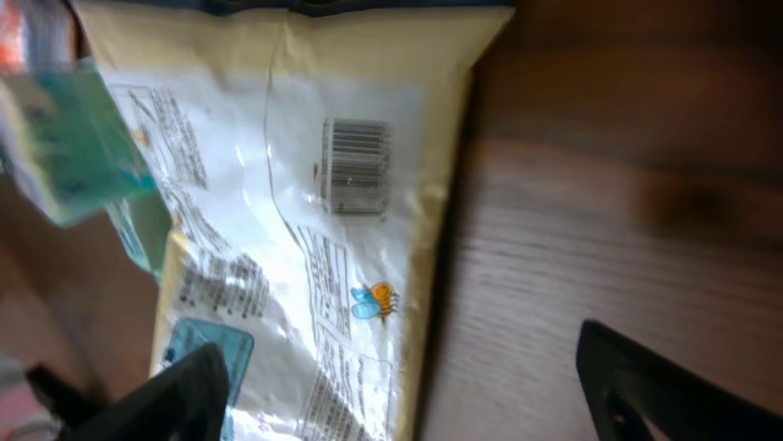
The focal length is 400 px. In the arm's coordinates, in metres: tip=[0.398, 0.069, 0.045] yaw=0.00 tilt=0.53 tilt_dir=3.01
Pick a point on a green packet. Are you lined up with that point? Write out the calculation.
Green packet: at (75, 163)
Where the gripper would land: (470, 268)
Offset right in the image ≈ -0.119 m
Offset up in the image ≈ 0.036 m
Image right, in the arm's axes = (cos(yaw), sin(yaw)) = (cos(0.00), sin(0.00)) = (1.000, 0.000)
Image up, in the arm's axes = (-sin(yaw), cos(yaw)) = (0.000, 1.000)
Move = offset right × image right + offset up × image up = -0.119 × (1.000, 0.000) + 0.036 × (0.000, 1.000) = (-0.119, 0.036) m
New position = tip + move = (0.398, 0.069) + (-0.119, 0.036) = (0.279, 0.105) m
Distance to move = √((-0.119)² + 0.036²) = 0.124 m
Lined up (within 0.02 m)? 0.124 ≥ 0.02, so no
